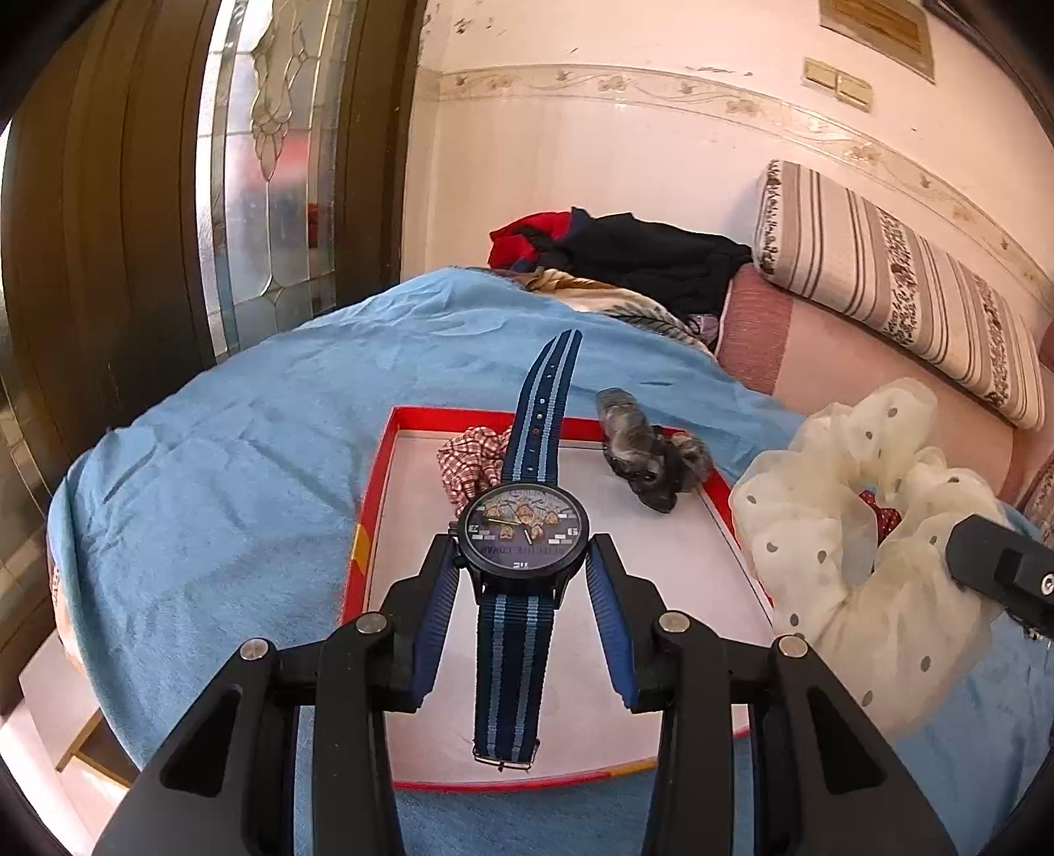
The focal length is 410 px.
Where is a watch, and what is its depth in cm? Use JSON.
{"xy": [521, 533], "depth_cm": 11.7}
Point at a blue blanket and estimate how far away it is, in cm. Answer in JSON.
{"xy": [199, 530], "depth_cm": 21.0}
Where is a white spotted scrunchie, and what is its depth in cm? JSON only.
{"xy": [784, 494], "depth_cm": 11.5}
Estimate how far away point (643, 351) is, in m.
0.55
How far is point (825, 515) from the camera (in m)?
0.10
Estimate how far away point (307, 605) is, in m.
0.19
